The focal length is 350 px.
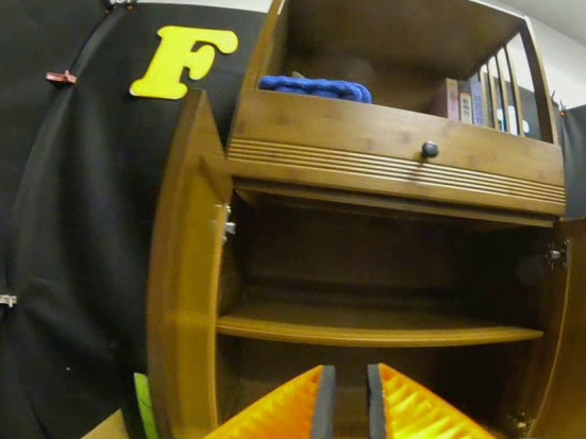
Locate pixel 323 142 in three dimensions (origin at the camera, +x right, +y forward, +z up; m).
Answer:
(0.043, 0.480, 0.126)

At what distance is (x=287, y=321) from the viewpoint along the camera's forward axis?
0.512 metres

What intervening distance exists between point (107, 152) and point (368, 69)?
2.663 ft

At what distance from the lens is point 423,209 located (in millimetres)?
476

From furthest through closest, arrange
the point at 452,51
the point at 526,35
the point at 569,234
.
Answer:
the point at 452,51, the point at 526,35, the point at 569,234

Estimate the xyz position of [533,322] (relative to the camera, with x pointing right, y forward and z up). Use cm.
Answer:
(43.7, 49.3, -22.9)

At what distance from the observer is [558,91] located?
45.58 inches

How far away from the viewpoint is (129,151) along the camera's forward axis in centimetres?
87.9

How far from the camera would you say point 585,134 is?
1.032 m

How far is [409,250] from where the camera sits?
0.822 m

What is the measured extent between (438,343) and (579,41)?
2928 millimetres

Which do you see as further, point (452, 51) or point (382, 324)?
point (452, 51)

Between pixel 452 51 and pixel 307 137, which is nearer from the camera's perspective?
pixel 307 137

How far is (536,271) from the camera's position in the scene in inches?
20.25

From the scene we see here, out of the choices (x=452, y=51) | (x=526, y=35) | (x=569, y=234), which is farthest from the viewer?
(x=452, y=51)

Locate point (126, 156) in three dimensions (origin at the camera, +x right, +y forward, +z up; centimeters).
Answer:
(-48.3, 87.6, 19.4)

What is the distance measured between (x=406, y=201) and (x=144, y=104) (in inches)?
32.68

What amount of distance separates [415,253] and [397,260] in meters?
0.055

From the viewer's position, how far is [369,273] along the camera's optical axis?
0.802 metres

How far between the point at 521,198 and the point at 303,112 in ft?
1.270

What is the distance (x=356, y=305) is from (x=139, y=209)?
2.075 feet

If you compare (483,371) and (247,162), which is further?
(483,371)

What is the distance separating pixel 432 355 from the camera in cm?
78.2
